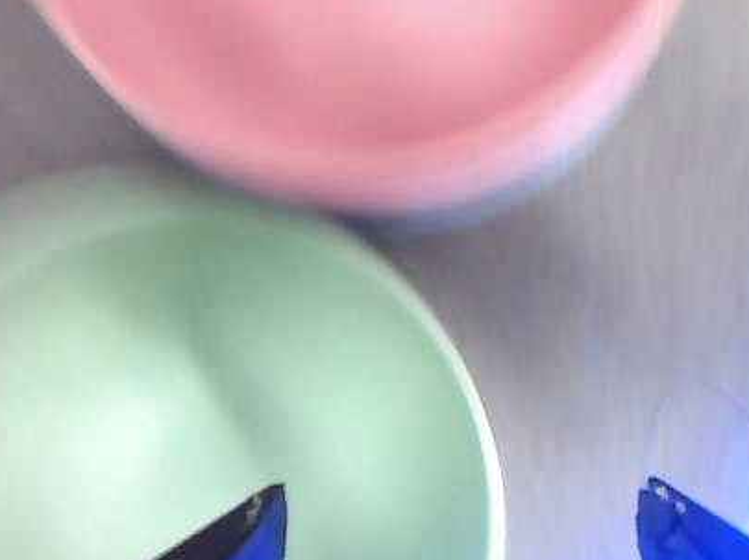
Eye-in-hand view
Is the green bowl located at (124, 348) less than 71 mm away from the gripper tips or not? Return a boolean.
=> False
